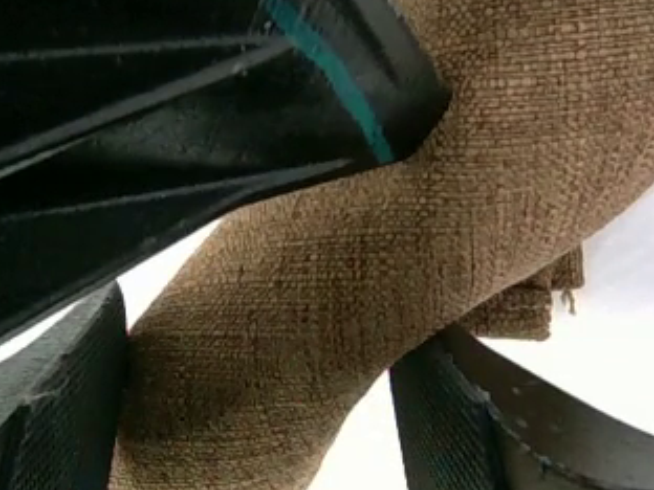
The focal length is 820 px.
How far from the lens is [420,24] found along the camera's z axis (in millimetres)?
103

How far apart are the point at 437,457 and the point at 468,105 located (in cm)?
4.5

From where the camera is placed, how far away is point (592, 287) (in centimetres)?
14.9

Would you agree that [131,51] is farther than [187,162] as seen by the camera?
No

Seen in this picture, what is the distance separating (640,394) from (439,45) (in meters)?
0.085

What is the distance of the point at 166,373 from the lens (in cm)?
12.8

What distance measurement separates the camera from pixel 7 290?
0.073 metres

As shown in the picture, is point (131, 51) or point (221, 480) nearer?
point (131, 51)

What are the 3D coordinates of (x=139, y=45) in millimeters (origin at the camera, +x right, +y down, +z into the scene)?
(-15, -16, 63)

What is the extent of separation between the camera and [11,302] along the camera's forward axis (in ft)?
0.239

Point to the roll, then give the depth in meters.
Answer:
[437, 189], 0.106 meters

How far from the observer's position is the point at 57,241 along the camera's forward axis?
0.253 feet

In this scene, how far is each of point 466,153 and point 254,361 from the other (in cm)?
4.3

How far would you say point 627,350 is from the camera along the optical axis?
0.498 ft

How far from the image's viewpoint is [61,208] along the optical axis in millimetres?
78

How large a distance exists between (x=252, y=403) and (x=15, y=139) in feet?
0.239

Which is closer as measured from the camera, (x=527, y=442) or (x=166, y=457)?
(x=527, y=442)

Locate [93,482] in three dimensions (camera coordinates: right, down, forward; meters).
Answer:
(-0.033, 0.034, 0.117)
